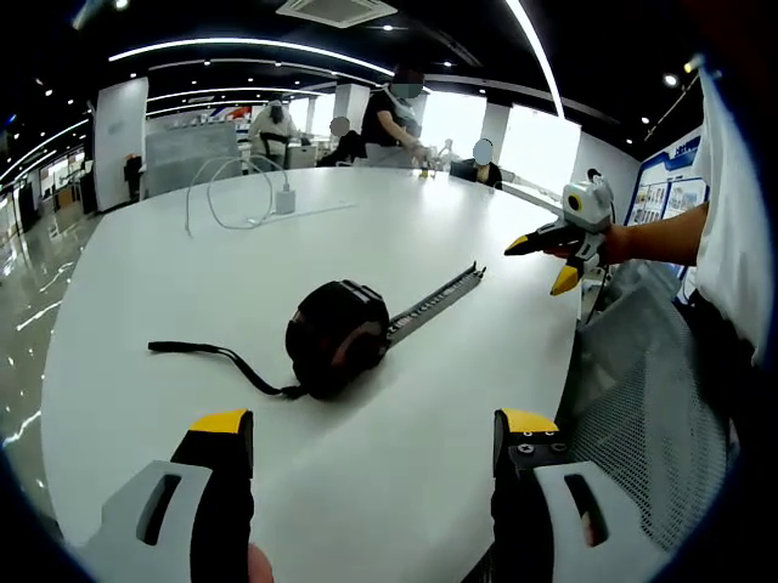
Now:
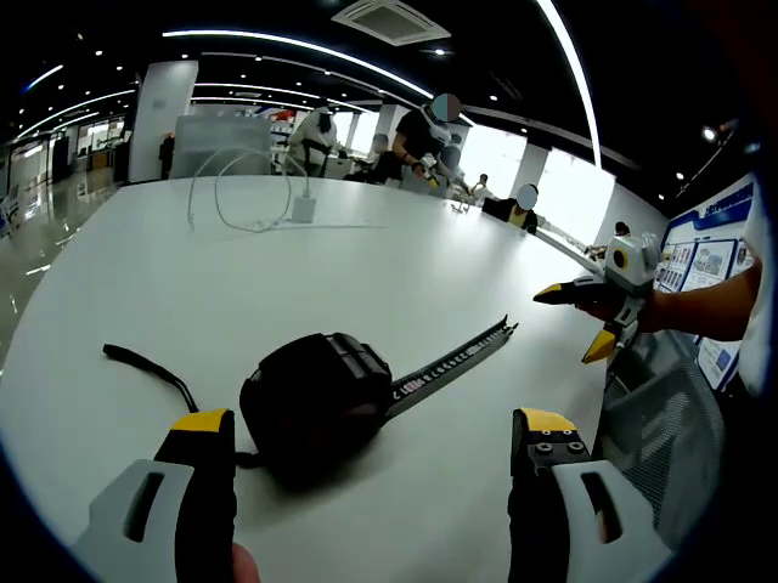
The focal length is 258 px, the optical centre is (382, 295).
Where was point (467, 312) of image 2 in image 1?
[442, 265]
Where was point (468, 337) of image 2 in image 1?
[444, 282]
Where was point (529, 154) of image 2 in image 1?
[490, 114]
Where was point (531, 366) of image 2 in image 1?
[503, 301]
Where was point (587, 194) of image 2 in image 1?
[554, 146]
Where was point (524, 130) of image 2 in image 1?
[483, 91]
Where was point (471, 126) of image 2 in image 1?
[428, 94]
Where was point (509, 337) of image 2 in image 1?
[480, 279]
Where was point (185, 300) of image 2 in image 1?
[207, 294]
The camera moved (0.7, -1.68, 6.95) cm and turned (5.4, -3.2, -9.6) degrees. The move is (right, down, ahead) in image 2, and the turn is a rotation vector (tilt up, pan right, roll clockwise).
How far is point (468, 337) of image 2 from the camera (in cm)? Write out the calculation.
Same point in image 1: (444, 282)
Lens distortion: small
Without the rotation = (444, 282) rotated by (-5.4, 3.2, 9.6) degrees = (459, 318)
Parallax in y = 318 − 337 = -19 px
Pixels from centre = 318 − 295 = 23 px
Depth = (focal length × move down − pixels from centre × move ahead) / parallax = (258 × (-1.68) − 23 × 6.95) / (-19) = (-433.44 − 159.85) / (-19) = -593.29 / (-19) = 31.2 cm
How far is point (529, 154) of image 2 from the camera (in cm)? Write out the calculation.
Same point in image 1: (490, 114)
Lens distortion: too large to triangulate
Depth ≈ 413.5 cm
